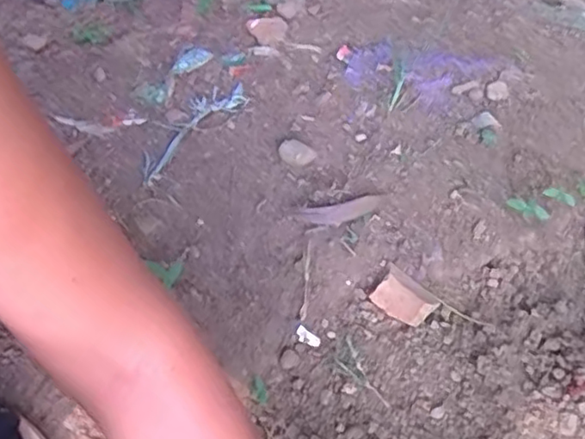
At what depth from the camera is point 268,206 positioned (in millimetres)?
649

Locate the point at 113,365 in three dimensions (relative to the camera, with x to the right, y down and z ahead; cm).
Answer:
(-8.6, 7.1, 30.0)

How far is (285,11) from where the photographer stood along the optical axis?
35.04 inches

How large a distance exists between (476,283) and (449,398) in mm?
123

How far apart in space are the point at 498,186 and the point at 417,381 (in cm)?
23.2

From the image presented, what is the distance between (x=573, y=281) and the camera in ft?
1.982

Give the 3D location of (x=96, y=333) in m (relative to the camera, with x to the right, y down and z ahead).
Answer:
(-0.090, 0.052, 0.284)

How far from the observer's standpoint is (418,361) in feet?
1.784

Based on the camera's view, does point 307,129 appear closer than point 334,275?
No

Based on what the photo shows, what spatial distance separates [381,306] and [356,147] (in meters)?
0.201

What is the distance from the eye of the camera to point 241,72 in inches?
31.26

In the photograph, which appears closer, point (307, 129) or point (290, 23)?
point (307, 129)

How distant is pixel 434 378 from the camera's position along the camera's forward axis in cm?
53.6

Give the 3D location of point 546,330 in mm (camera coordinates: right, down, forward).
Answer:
(227, 99, 554)

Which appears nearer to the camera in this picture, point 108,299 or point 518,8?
point 108,299

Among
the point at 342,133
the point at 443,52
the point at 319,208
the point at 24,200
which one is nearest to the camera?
the point at 24,200

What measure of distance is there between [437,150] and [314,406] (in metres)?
0.312

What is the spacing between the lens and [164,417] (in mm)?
320

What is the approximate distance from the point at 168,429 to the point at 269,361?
0.232 meters

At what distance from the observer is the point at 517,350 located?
537 millimetres

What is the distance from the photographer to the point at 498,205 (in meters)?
0.623

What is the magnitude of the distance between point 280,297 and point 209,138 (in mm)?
240

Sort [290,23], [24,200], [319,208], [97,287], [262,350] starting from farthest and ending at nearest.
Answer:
[290,23] → [319,208] → [262,350] → [97,287] → [24,200]
